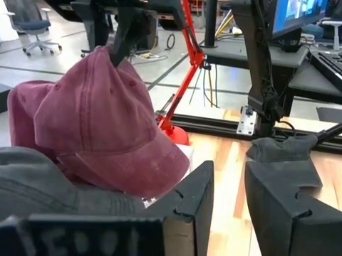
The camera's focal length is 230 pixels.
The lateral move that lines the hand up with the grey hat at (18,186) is 19 cm left.
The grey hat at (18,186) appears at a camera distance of 22 cm.
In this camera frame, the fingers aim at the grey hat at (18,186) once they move down.
